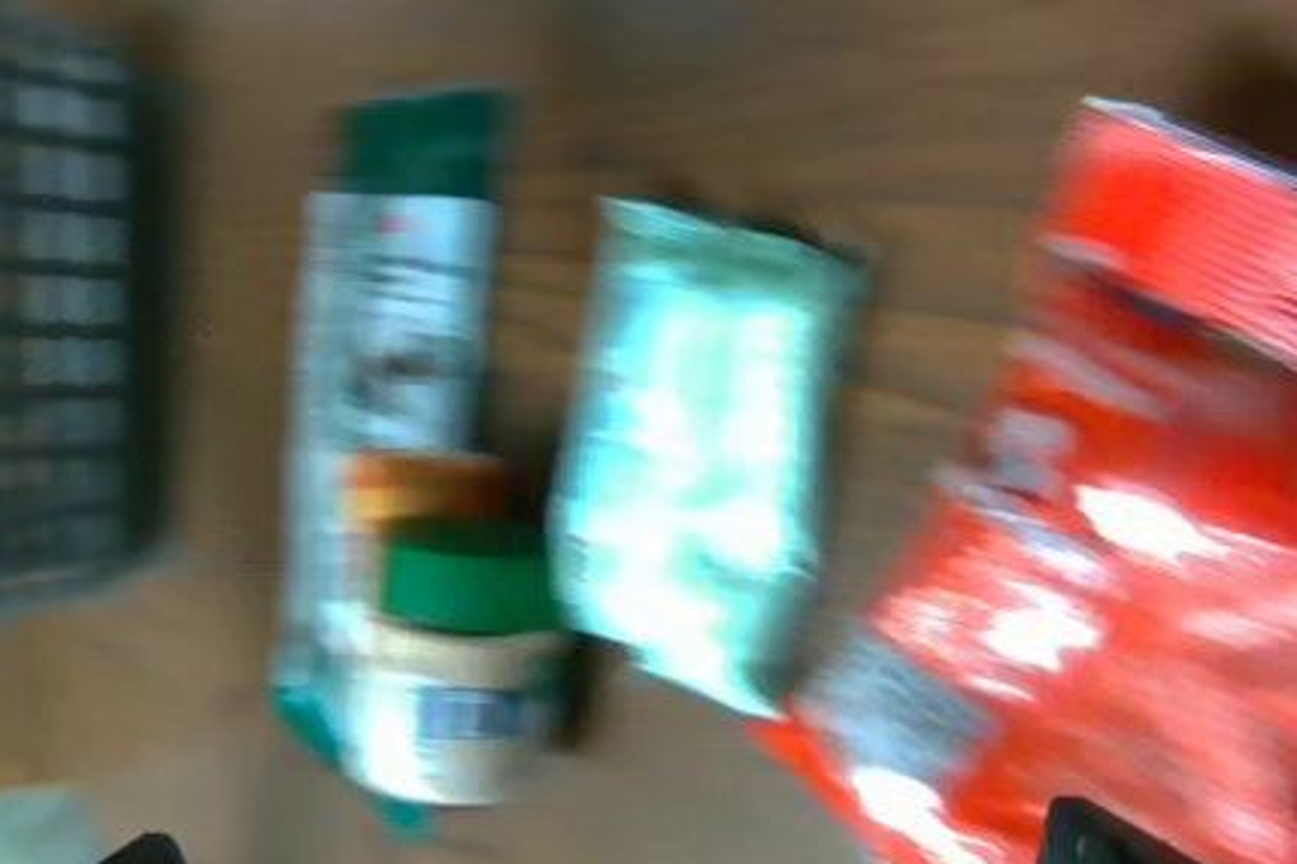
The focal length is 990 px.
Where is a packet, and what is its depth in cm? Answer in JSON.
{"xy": [725, 301], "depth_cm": 24.8}
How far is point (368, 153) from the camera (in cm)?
41.8
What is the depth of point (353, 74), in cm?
43.4
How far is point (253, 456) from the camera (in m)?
0.548
